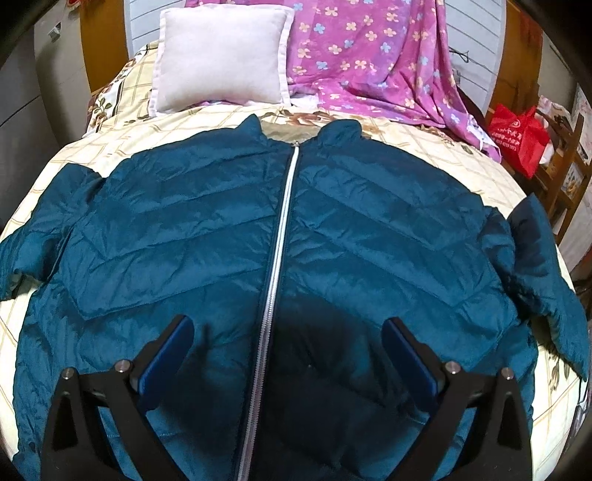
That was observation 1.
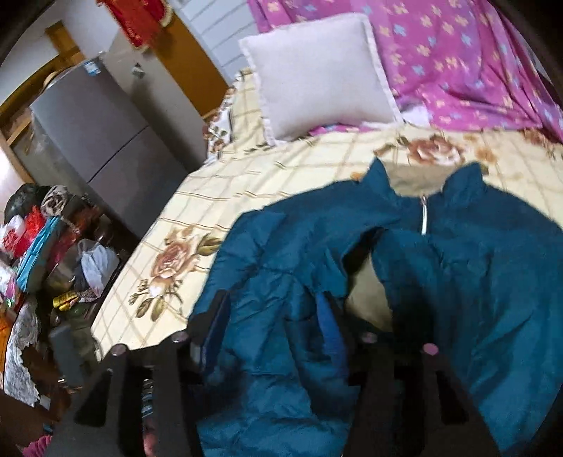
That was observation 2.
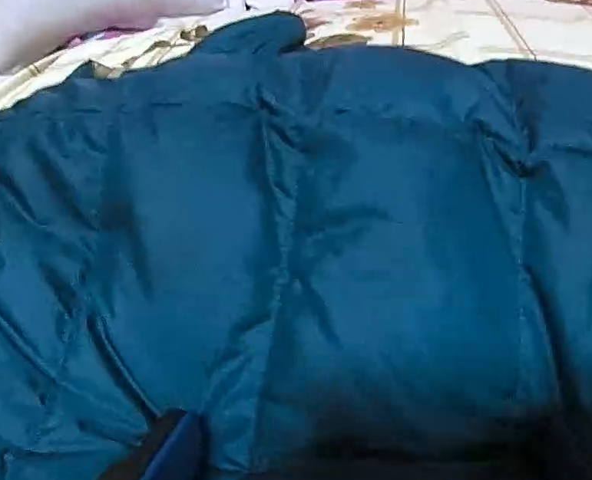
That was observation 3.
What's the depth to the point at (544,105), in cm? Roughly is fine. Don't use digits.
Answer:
twelve centimetres
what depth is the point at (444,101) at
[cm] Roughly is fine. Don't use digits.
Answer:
thirteen centimetres
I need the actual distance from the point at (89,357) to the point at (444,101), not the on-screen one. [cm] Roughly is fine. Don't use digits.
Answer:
twelve centimetres
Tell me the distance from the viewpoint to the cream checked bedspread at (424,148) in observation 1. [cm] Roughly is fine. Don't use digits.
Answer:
thirty-eight centimetres
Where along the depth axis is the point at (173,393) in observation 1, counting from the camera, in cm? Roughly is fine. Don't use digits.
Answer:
eleven centimetres
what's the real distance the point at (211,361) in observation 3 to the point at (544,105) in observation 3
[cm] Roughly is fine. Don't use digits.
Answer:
twelve centimetres
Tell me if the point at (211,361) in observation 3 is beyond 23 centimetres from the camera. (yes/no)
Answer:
no
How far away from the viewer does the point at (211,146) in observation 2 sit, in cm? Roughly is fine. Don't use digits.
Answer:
eighty-four centimetres
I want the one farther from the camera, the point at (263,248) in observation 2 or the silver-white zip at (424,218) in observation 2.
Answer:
the point at (263,248) in observation 2
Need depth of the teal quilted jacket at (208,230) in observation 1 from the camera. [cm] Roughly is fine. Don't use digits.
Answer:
nineteen centimetres
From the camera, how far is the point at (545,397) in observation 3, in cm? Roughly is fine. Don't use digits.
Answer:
nine centimetres
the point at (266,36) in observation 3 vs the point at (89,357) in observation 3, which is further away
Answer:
the point at (266,36) in observation 3
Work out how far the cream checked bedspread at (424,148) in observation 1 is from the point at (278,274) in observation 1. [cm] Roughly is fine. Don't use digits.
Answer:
forty-four centimetres
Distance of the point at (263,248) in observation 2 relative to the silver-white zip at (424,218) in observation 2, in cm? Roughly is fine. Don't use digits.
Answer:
twenty-one centimetres
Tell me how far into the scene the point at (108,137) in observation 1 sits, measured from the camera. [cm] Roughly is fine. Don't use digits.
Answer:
forty-two centimetres
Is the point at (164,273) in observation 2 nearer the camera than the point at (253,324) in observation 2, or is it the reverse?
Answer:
the point at (253,324) in observation 2
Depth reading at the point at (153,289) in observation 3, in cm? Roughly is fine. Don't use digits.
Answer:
twelve centimetres
